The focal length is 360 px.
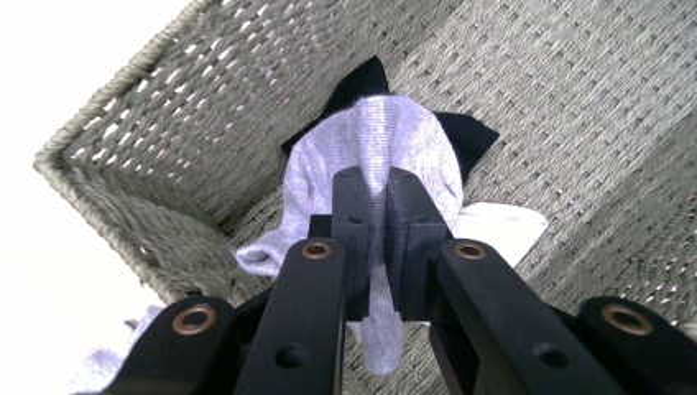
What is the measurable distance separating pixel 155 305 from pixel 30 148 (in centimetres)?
15.6

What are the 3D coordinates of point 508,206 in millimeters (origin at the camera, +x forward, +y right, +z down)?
(234, 105, 6)

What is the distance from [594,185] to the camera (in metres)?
0.24

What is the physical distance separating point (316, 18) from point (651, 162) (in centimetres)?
24.1

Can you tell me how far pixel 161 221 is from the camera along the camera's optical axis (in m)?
0.18

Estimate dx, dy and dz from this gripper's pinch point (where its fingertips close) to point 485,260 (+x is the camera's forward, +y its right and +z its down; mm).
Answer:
(-39, 18, 11)

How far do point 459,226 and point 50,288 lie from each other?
0.29 m

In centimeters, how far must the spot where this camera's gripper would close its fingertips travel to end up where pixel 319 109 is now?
16.3

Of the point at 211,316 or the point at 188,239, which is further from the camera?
the point at 188,239

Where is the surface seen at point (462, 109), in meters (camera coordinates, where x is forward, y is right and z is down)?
(0.251, 0.080, -0.062)

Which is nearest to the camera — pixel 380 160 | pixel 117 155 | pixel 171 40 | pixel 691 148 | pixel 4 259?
pixel 380 160

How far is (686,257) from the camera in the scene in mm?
204

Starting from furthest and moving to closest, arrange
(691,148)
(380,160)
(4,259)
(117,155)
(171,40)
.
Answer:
(4,259) → (691,148) → (117,155) → (171,40) → (380,160)

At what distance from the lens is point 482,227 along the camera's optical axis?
0.23 m

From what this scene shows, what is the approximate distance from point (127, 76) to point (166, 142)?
5.2cm

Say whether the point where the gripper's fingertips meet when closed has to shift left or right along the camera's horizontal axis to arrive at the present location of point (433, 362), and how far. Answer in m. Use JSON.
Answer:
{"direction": "right", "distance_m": 0.046}

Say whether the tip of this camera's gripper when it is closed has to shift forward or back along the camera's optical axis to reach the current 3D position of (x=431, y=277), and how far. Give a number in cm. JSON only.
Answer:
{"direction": "back", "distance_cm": 2.7}

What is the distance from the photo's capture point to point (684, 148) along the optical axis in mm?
239

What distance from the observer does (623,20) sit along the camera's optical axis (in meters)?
0.25

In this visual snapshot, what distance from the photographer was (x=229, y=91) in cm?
20.4

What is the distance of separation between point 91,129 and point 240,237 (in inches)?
4.79

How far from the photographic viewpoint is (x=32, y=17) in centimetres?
27.9

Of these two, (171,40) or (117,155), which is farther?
(117,155)

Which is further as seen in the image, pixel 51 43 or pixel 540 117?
pixel 51 43

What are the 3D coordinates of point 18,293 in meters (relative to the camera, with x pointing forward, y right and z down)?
(0.260, -0.242, 0.070)

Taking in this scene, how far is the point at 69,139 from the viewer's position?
146 millimetres
